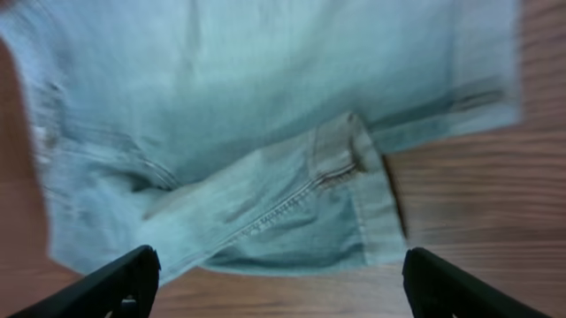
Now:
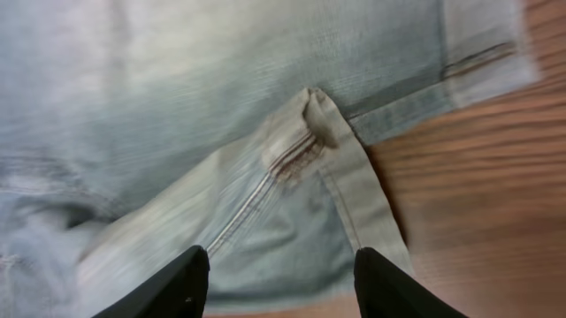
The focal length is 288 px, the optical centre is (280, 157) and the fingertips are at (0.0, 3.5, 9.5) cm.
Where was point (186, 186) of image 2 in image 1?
[234, 174]
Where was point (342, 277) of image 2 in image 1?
[350, 256]
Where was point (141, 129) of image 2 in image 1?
[199, 119]
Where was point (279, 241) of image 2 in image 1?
[301, 222]
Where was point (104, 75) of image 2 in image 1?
[175, 73]
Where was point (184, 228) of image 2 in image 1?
[229, 205]
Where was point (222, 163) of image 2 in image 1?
[268, 161]
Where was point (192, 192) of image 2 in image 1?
[238, 179]
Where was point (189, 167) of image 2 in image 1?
[236, 156]
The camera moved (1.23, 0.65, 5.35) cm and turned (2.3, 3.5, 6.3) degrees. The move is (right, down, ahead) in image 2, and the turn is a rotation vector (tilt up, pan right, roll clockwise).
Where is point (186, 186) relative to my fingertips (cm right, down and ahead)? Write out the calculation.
Same point in image 1: (234, 174)
Lens distortion: small
Corrected for the turn = (234, 174) rotated by (-2.3, -3.5, -6.3) degrees = (218, 192)
Shift in x = 218 - 186 = 32 px
Pixels from centre = 218 - 280 = -62 px
Depth = (focal length * move right - pixels from centre * move ahead) / shift = (288 * 1.23 - (-62) * 5.35) / 32 = (354.24 - (-331.7)) / 32 = 685.94 / 32 = 21.4 cm
Right of the camera = (x - centre x) * depth / focal length = (186 - 280) * 21.4 / 288 = -7.0 cm
Down from the camera = (y - centre y) * depth / focal length = (186 - 157) * 21.4 / 288 = 2.2 cm
From the fingertips = (right, down, depth) - fingertips = (-7.0, 2.2, 21.4) - (0.0, 3.5, 9.5) = (-7.0, -1.3, 11.9) cm
If I closed now, would that point be between the fingertips? no
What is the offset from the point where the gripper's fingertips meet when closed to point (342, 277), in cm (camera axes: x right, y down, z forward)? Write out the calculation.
Same point in image 1: (350, 256)
Lens distortion: small
Corrected for the turn = (350, 256) rotated by (-2.3, -3.5, -6.3) degrees = (344, 260)
Shift in y = 260 - 277 = -17 px
Pixels from centre = 260 - 157 = 103 px
Depth = (focal length * move down - pixels from centre * move ahead) / shift = (288 * 0.65 - 103 * 5.35) / (-17) = (187.2 - 551.05) / (-17) = -363.85 / (-17) = 21.4 cm
Right of the camera = (x - centre x) * depth / focal length = (342 - 280) * 21.4 / 288 = 4.6 cm
Down from the camera = (y - centre y) * depth / focal length = (277 - 157) * 21.4 / 288 = 8.9 cm
From the fingertips = (right, down, depth) - fingertips = (4.6, 8.9, 21.4) - (0.0, 3.5, 9.5) = (4.6, 5.4, 11.9) cm
If I closed now, would that point be between the fingertips? no
